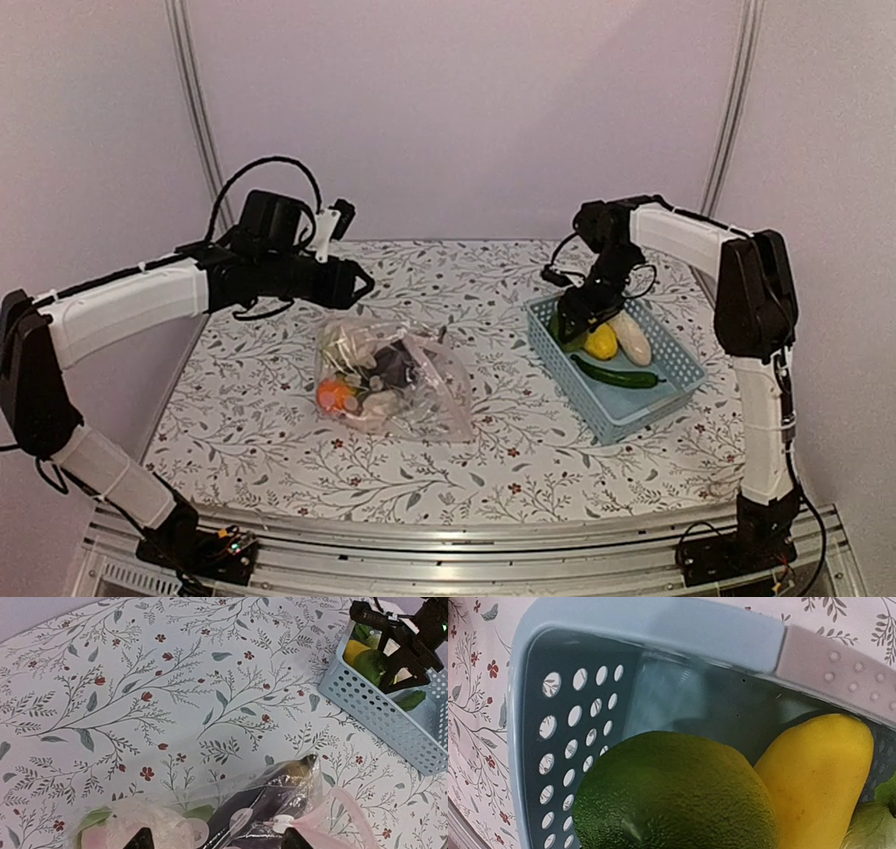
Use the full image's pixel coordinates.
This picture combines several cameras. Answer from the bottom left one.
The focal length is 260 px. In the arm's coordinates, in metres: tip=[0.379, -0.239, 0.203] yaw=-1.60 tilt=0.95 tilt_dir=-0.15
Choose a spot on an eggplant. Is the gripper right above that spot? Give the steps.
Eggplant: pixel (266, 807)
Going straight down, the gripper lands at: (195, 841)
Gap right in the image: about 0.054 m
Gap up in the image: about 0.027 m
Image right, in the arm's axes = (cos(yaw), sin(yaw)) = (cos(-1.60), sin(-1.60)) = (-0.029, -1.000)
Image up, in the arm's axes = (-sin(yaw), cos(yaw)) = (1.000, -0.029)
Move = gap right * image right + gap up * image up = 0.054 * (-0.029, -1.000) + 0.027 * (1.000, -0.029) = (0.025, -0.055) m
Goal = tip + move = (0.379, -0.239) + (0.025, -0.055) = (0.404, -0.294) m
Distance to move = sqrt(0.025^2 + (-0.055)^2) = 0.060 m
Lined up (within 0.02 m)? 0.060 >= 0.02, so no
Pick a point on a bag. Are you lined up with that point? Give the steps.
Bag: pixel (312, 780)
Going straight down, the gripper lands at: (195, 841)
Gap right in the image: about 0.098 m
Gap up in the image: about 0.049 m
Image right, in the arm's axes = (cos(yaw), sin(yaw)) = (cos(-1.60), sin(-1.60)) = (-0.029, -1.000)
Image up, in the arm's axes = (-sin(yaw), cos(yaw)) = (1.000, -0.029)
Move = gap right * image right + gap up * image up = 0.098 * (-0.029, -1.000) + 0.049 * (1.000, -0.029) = (0.046, -0.099) m
Goal = tip + move = (0.379, -0.239) + (0.046, -0.099) = (0.425, -0.338) m
Distance to move = sqrt(0.046^2 + (-0.099)^2) = 0.109 m
Lined up (within 0.02 m)? 0.109 >= 0.02, so no
